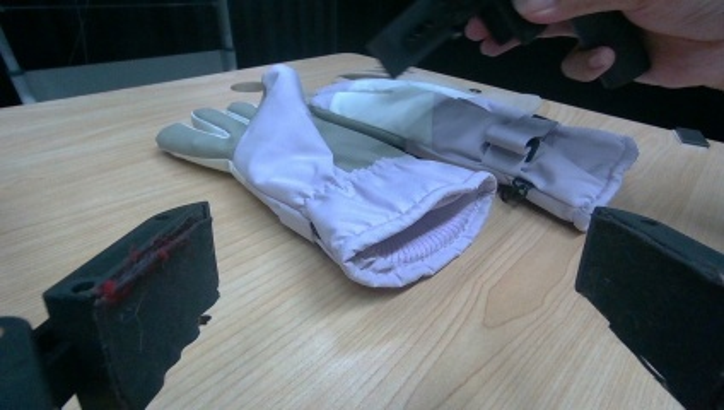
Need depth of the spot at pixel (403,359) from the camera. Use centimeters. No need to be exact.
15 centimeters
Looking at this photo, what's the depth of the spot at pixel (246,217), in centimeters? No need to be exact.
23 centimeters
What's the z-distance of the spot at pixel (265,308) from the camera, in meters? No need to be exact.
0.17 meters
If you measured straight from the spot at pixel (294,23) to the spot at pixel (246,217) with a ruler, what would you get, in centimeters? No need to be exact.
144 centimeters
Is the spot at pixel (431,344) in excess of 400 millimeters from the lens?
No
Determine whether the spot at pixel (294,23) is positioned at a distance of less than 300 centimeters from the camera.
Yes
